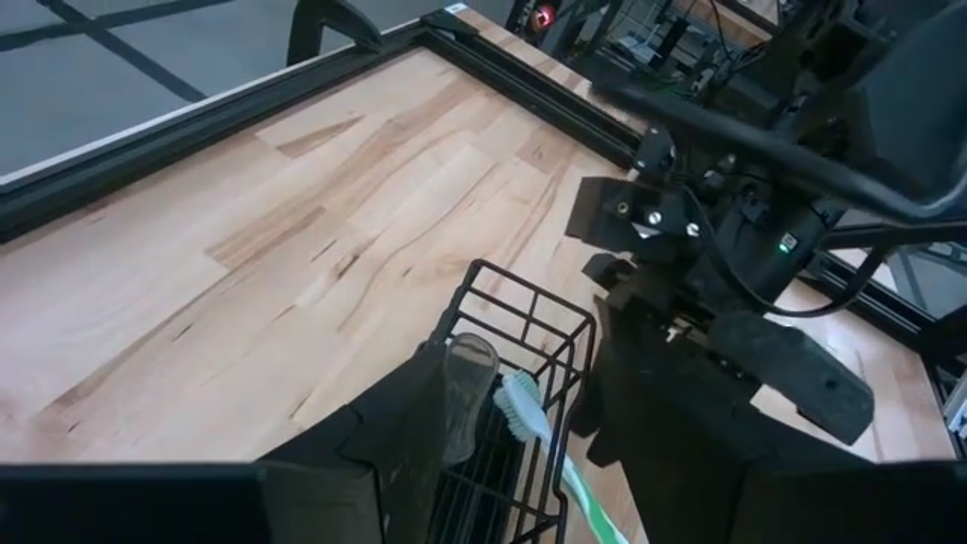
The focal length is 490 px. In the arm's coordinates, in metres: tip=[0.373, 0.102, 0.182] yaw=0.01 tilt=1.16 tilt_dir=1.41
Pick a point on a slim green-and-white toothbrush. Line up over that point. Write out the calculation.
Slim green-and-white toothbrush: at (519, 393)
Spot straight below the gripper: below the picture
Offset right in the picture ≈ 0.054 m
Offset up in the picture ≈ 0.073 m
Picture right, in the arm's axes = (cos(yaw), sin(yaw)) = (cos(0.01), sin(0.01)) = (1.000, 0.010)
Picture up, in the arm's axes = (-sin(yaw), cos(yaw)) = (-0.010, 1.000)
Move = offset right · picture right + offset up · picture up = 0.054 · (1.000, 0.010) + 0.073 · (-0.010, 1.000) = (0.053, 0.074) m
New position = tip + move = (0.373, 0.102) + (0.053, 0.074) = (0.426, 0.176) m
Length of the move = √(0.053² + 0.074²) = 0.091 m
Already lined up (within 0.02 m)? 0.091 ≥ 0.02, so no
